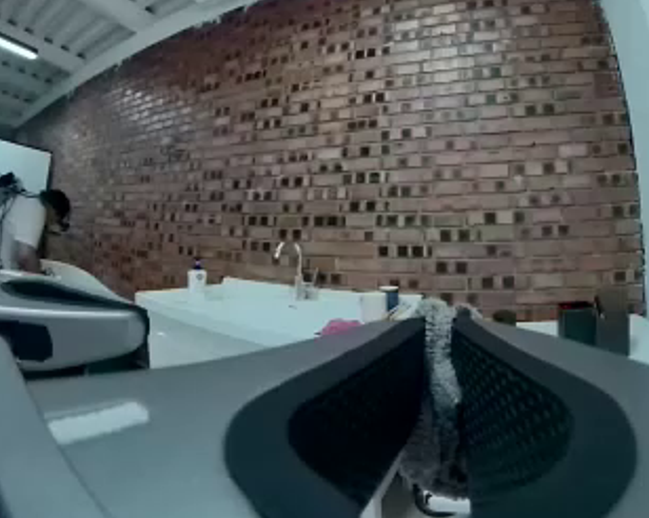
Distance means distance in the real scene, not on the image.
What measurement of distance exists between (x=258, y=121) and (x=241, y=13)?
2.700 feet

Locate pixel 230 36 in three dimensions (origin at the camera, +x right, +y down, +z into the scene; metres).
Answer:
(-0.666, -1.278, 1.716)

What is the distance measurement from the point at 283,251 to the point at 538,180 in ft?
3.666

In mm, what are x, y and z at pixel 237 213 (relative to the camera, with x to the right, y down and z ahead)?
(-437, -211, 1659)

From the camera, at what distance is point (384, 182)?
123.7 centimetres

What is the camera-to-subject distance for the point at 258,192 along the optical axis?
5.189ft

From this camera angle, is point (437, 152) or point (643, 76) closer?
point (643, 76)

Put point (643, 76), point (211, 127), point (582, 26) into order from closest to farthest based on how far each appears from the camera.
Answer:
point (643, 76)
point (582, 26)
point (211, 127)

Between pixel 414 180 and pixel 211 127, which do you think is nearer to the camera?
pixel 414 180

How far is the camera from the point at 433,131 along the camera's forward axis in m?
1.114

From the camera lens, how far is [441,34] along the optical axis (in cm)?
105.2

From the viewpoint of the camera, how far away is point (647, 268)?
28.56 inches

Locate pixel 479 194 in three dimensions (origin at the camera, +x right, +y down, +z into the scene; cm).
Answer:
(55.0, -21.7, 104.4)

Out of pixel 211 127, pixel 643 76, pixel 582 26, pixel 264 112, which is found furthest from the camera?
pixel 211 127

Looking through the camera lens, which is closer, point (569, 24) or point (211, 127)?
point (569, 24)

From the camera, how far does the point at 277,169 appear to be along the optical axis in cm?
151.5

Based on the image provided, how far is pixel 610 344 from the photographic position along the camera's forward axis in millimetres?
558

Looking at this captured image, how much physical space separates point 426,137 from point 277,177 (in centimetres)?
72.9

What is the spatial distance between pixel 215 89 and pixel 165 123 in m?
0.494

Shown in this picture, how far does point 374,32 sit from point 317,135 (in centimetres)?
55.4

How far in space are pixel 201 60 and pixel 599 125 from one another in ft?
7.390

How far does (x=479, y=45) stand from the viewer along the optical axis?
0.973 metres

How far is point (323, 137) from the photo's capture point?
1.376 m
